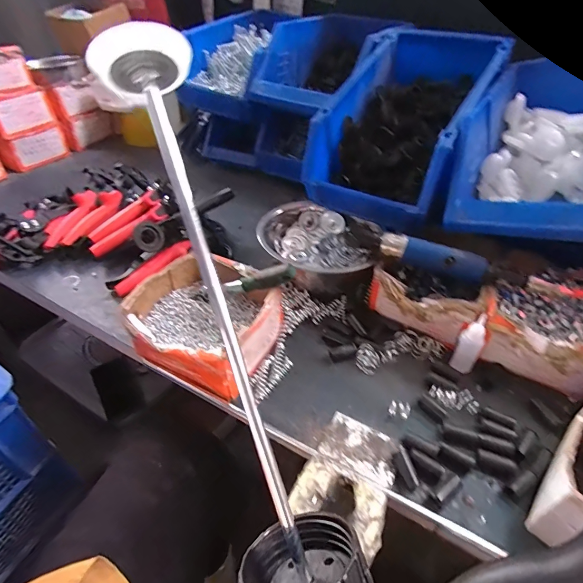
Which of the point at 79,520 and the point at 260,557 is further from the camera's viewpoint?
the point at 79,520

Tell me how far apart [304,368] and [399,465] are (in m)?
0.15

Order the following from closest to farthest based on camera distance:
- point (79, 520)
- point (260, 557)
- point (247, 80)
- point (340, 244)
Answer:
1. point (260, 557)
2. point (79, 520)
3. point (340, 244)
4. point (247, 80)

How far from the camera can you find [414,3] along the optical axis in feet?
2.85

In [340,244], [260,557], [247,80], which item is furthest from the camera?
[247,80]

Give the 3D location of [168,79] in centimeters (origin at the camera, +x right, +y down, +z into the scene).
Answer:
(-6.7, -11.5, 20.0)

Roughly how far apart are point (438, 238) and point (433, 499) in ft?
1.01

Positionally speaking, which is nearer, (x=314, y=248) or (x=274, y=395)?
(x=274, y=395)

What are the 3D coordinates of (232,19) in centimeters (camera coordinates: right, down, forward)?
(-12.9, -59.1, 80.0)

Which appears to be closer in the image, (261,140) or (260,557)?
(260,557)

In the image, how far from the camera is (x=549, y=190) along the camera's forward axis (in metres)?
0.48

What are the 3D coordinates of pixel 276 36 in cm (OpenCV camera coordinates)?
(-2.7, -46.4, 66.9)

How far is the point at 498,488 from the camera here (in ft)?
1.13

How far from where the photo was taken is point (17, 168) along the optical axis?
0.84 m

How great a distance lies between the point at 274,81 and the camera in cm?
70.0

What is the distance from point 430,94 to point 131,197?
553 millimetres

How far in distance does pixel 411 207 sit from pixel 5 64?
85.9 centimetres

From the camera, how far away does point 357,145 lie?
58.9cm

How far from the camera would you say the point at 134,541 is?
384mm

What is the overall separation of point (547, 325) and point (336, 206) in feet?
1.06

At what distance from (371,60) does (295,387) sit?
529mm

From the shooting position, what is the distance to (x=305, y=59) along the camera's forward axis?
77.6 cm

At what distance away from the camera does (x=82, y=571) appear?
0.36m
